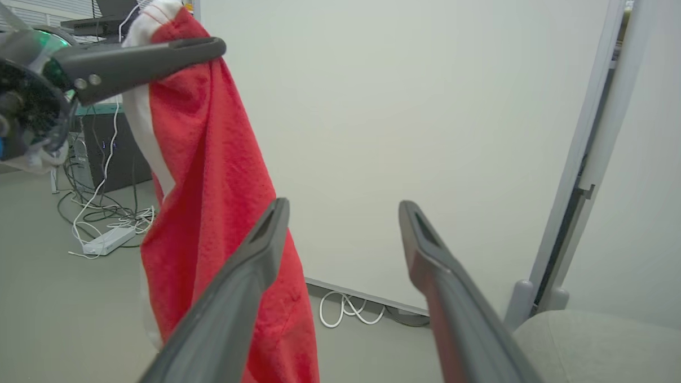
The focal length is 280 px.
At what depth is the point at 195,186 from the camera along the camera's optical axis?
6.67 inches

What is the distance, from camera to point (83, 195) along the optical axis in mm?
1557

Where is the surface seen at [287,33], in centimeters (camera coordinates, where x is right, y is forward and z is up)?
(-13.4, 70.0, 40.2)

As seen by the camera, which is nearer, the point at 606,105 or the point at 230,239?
the point at 230,239

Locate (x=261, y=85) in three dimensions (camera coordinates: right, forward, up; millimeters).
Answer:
(-217, 762, 292)

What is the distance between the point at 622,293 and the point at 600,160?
327mm

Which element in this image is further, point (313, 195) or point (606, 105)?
point (313, 195)

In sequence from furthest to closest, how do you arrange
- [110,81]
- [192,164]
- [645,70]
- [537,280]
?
[537,280], [645,70], [192,164], [110,81]

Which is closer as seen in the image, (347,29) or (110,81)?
(110,81)

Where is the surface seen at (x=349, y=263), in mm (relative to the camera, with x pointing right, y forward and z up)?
(25, 822, -217)

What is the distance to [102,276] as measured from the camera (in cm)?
94.0

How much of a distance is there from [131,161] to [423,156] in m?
1.870

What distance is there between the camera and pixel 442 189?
0.674m

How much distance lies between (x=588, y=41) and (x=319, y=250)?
800mm

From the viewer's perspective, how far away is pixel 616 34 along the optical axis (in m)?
0.484

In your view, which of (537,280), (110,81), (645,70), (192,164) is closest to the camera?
(110,81)

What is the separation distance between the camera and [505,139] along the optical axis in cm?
59.9

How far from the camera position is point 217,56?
160mm

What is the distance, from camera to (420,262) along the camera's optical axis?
8.0cm

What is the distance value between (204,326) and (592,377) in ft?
1.454

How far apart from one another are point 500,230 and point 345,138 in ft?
1.459

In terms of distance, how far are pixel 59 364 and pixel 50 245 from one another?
723 mm

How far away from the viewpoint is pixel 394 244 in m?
0.757
